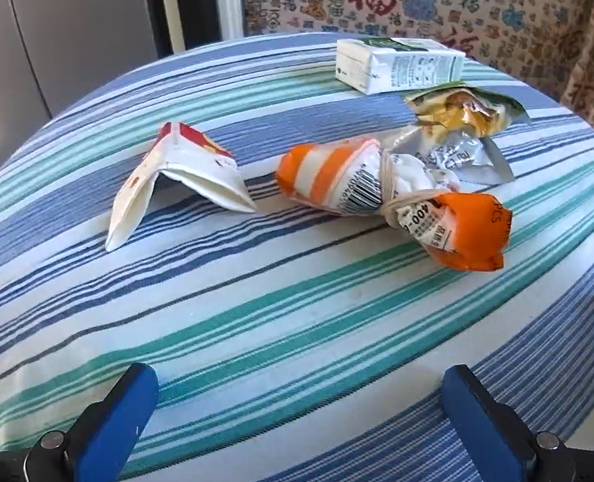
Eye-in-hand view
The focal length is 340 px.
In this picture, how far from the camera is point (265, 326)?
4.5in
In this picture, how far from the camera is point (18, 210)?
6.6in
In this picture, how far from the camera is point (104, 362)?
4.1in
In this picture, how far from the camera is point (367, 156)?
5.0in
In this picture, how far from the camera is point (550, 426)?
3.3in
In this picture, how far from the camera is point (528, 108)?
10.1in
